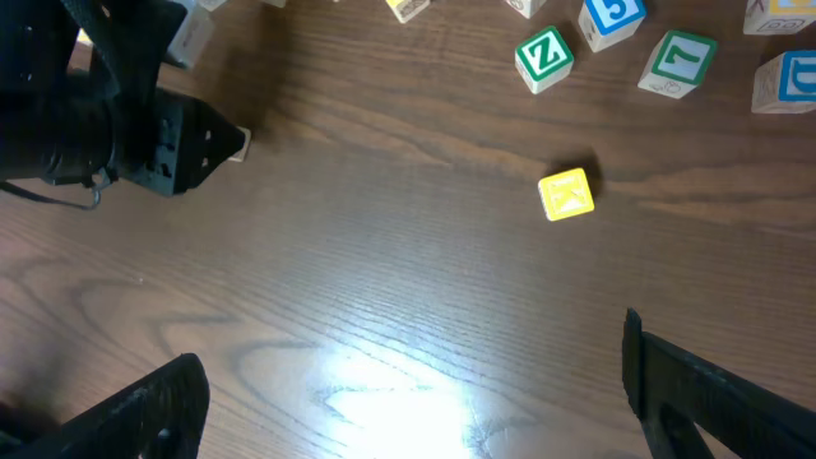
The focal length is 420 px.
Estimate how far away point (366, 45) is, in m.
0.35
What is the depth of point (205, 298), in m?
0.40
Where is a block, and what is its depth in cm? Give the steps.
Position in the image: (684, 51)
Edges: (653, 54), (703, 76)
Size in the image = sqrt((703 - 653)**2 + (76 - 54)**2) = 55 px
Physical size ~ 3.3 cm
Distance from the camera = focal length * physical size / size in the image = 420 * 3.3 / 55 = 25.2 cm
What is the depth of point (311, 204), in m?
0.37
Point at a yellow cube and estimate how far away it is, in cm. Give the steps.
Position in the image: (565, 186)
Edges: (542, 202), (588, 188)
Size in the image = sqrt((588 - 542)**2 + (202 - 188)**2) = 48 px
Physical size ~ 3.2 cm
Distance from the camera = focal length * physical size / size in the image = 420 * 3.2 / 48 = 28.0 cm
